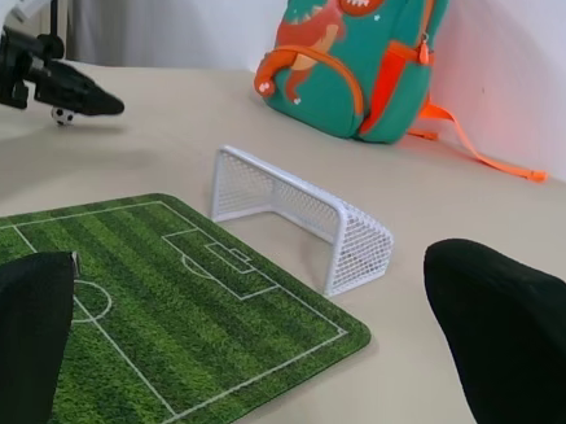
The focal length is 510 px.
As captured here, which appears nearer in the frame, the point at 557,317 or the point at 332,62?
the point at 557,317

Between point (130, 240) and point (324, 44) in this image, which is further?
point (324, 44)

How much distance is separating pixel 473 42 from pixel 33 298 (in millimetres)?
709

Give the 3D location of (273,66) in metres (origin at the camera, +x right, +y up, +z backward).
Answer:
(-0.013, 0.190, -0.680)

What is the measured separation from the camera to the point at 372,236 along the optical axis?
296mm

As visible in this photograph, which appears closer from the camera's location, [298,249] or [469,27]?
[298,249]

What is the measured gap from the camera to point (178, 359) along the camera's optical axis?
0.214 m

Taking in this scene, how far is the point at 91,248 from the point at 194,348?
0.331 feet

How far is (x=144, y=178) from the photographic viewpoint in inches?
15.54

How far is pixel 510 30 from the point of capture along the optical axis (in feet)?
2.147

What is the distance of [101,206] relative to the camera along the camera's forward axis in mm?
333

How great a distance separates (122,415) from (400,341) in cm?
14.3

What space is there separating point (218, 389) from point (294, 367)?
0.038 meters

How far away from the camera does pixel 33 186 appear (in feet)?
1.127

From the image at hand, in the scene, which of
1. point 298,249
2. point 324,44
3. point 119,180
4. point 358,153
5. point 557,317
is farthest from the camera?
point 324,44

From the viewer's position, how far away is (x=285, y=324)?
0.831 ft

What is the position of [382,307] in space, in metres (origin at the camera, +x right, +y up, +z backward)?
(0.055, -0.053, -0.288)

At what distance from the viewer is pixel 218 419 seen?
0.188 metres

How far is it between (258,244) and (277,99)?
38.4 centimetres

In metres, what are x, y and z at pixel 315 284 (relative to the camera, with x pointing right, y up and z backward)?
(0.018, -0.042, -0.298)

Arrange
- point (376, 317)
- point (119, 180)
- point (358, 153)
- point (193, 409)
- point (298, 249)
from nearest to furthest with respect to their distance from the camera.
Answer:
point (193, 409)
point (376, 317)
point (298, 249)
point (119, 180)
point (358, 153)

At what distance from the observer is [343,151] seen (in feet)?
1.907

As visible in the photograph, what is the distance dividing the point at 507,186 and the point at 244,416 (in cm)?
46.6
